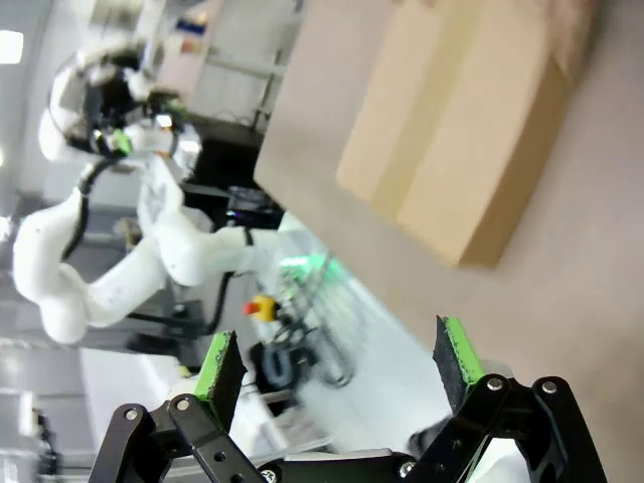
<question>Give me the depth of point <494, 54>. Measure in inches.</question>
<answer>13 inches</answer>
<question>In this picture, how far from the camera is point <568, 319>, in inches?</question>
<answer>14 inches</answer>
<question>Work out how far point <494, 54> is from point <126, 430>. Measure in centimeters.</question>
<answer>44 centimeters</answer>
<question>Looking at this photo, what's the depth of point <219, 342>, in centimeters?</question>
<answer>14 centimeters</answer>
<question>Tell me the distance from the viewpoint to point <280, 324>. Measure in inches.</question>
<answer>41 inches</answer>
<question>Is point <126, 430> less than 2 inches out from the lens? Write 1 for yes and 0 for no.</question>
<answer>0</answer>
